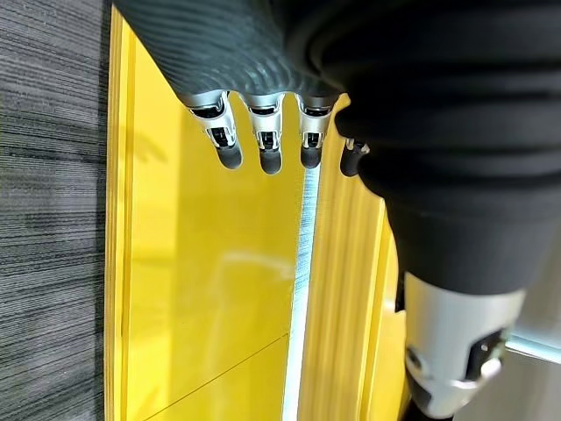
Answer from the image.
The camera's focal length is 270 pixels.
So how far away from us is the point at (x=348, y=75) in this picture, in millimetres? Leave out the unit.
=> 55
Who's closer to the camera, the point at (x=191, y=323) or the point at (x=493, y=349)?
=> point at (x=493, y=349)
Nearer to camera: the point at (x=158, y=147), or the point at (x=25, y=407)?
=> point at (x=158, y=147)
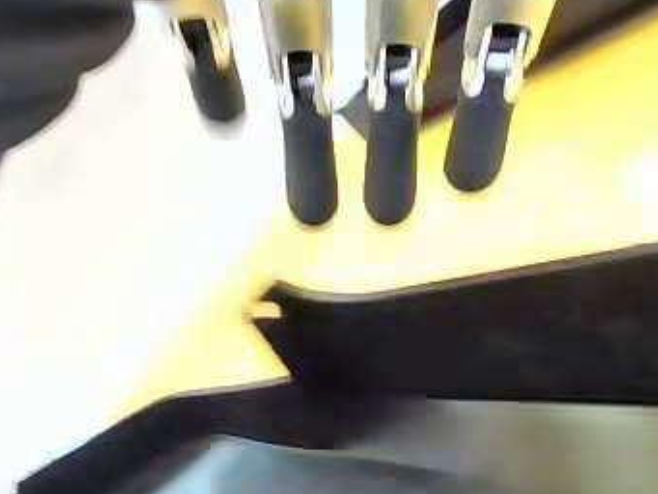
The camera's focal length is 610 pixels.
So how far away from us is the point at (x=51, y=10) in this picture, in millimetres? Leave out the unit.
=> 61
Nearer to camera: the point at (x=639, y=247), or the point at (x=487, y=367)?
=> point at (x=639, y=247)
